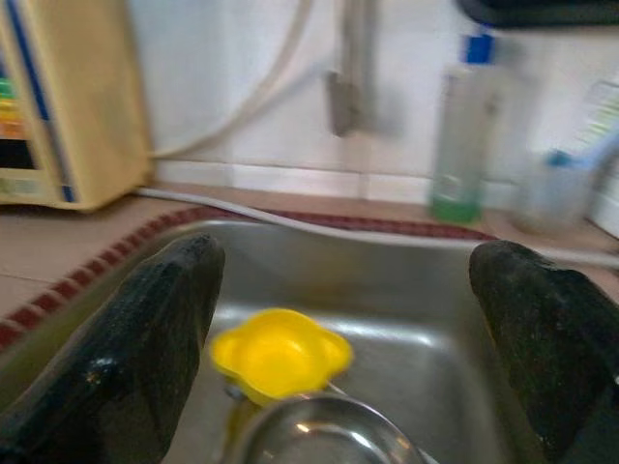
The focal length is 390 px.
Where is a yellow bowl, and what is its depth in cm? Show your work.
Pixel: (278, 352)
Opposite edges: (232, 382), (329, 329)
Size in the image = √((329 - 232)² + (382 - 329)²) = 111 px
Actual size ≈ 11.8 cm
Depth = focal length × actual size / size in the image = 390 × 11.8 / 111 = 41.5 cm
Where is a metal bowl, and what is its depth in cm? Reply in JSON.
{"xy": [319, 429], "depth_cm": 34.7}
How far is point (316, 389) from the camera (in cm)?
39.9
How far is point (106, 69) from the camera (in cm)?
43.2
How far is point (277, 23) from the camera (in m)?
0.461
